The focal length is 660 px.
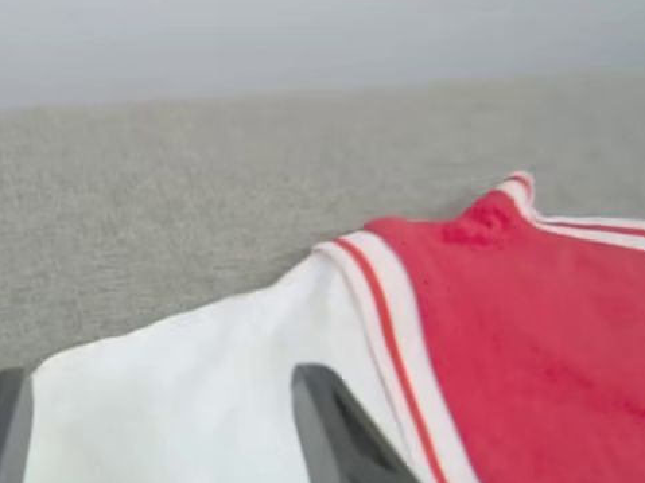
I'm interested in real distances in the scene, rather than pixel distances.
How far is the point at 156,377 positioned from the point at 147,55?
24.5 centimetres

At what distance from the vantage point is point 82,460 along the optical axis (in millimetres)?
171

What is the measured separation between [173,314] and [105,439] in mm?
50

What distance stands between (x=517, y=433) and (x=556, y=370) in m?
0.033

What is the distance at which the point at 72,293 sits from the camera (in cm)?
20.8

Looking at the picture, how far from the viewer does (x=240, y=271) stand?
0.234 meters

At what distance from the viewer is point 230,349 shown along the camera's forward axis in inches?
8.15

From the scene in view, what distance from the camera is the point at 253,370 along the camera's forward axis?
205 mm

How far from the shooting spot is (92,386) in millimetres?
185

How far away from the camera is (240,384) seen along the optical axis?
20.0 cm

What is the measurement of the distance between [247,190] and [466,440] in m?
0.119

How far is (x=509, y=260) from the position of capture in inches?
11.03

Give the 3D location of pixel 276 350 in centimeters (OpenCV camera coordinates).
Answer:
(-1.5, 3.5, 21.2)

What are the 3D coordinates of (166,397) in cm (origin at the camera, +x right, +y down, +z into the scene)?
(-4.6, 4.6, 19.0)

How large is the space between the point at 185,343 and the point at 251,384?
24mm

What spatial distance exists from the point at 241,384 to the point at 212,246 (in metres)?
0.058

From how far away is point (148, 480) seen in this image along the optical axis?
173mm

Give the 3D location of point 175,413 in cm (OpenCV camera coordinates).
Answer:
(-4.2, 5.0, 18.7)
